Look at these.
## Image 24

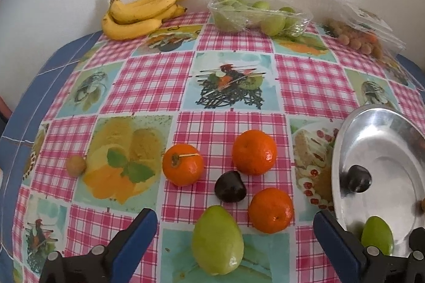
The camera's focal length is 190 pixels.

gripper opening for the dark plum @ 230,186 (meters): 0.026
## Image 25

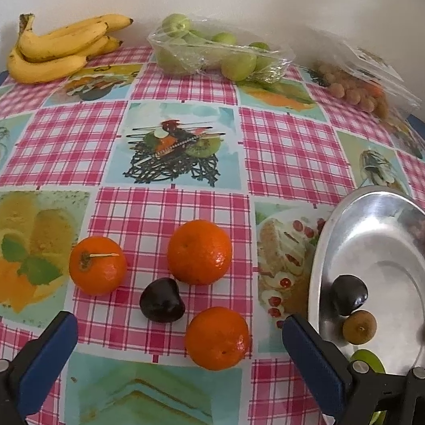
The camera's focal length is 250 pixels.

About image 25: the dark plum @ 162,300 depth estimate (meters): 0.138
